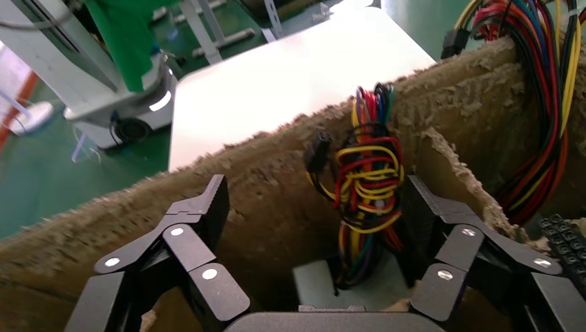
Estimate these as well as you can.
I want to know how far the power supply at pixel column 325, row 283 is from the camera.
Around 0.238 m.
How far do you reckon the power supply at pixel column 325, row 283 is from point column 122, row 48?
Around 1.223 m.
Pick the farther one: point column 212, row 50 or point column 366, row 120.
Point column 212, row 50.
